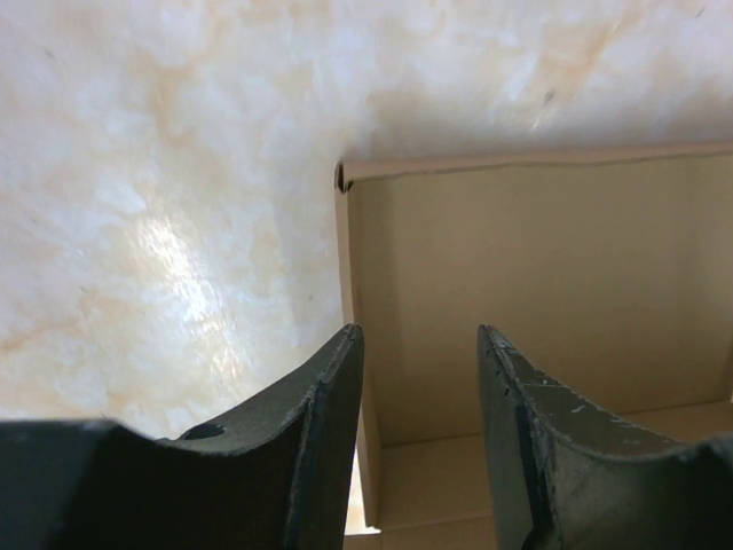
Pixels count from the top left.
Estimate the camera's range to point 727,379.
0.315 m
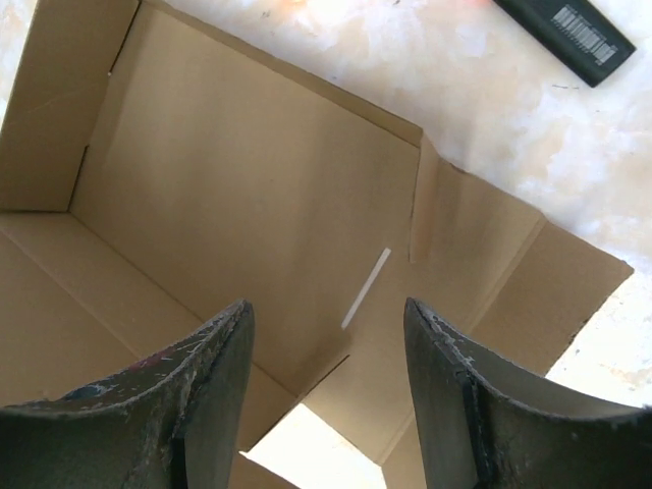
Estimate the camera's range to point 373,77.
0.258 m
